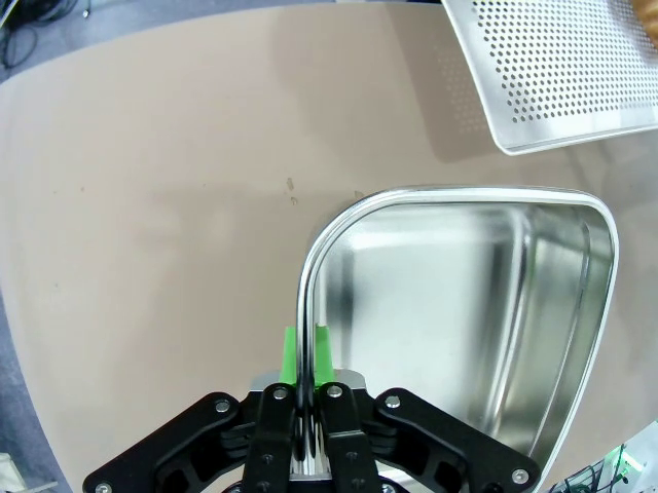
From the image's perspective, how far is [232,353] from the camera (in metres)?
0.31

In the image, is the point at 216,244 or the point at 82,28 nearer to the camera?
the point at 216,244

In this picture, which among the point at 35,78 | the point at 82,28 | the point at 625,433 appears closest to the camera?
the point at 35,78

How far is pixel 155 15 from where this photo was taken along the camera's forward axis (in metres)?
1.00

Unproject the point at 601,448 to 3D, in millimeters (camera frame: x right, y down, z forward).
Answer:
(394, 284, 380)

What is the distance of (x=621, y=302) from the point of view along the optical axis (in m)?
0.36

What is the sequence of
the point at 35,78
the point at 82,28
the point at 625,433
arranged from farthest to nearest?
the point at 82,28
the point at 625,433
the point at 35,78

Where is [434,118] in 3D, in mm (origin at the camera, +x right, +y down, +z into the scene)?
(95, -120, 313)

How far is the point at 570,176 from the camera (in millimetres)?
334

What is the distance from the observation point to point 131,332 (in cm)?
29.9

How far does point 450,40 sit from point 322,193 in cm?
19.9

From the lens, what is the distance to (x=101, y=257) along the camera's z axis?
290 mm

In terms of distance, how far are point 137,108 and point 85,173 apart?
0.245ft

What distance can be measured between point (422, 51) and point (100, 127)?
303 mm

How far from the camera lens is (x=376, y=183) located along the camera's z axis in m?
0.31

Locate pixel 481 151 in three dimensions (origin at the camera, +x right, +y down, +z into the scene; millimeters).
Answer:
(142, -94, 320)

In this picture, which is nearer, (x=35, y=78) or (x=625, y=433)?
(x=35, y=78)

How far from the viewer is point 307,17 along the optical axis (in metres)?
0.29

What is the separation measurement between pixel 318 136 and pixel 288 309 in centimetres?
14.9

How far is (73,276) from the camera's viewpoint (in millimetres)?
288

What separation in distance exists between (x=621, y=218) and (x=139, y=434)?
0.58m

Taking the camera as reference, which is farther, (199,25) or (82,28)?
(82,28)

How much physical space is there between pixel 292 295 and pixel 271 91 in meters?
0.17
